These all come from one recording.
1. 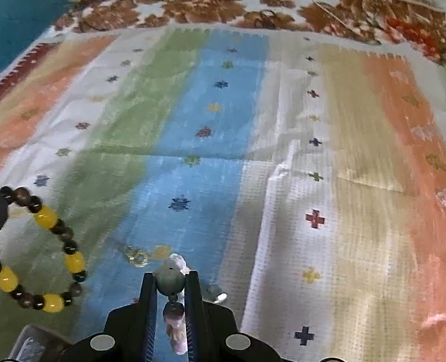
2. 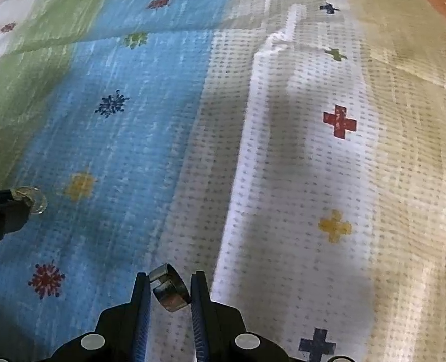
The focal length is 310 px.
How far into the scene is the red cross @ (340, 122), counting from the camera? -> approx. 16.5cm
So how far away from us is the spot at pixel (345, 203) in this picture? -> approx. 14.7cm
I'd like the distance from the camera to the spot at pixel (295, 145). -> approx. 16.1cm
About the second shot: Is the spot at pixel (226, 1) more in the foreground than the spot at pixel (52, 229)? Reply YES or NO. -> NO
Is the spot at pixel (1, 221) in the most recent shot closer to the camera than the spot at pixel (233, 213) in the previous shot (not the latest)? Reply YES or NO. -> YES
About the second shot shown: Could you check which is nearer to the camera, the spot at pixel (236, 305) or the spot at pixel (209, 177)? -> the spot at pixel (236, 305)
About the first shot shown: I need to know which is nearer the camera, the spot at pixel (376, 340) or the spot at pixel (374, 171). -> the spot at pixel (376, 340)
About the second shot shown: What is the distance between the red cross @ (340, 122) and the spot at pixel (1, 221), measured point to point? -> approx. 18.9cm
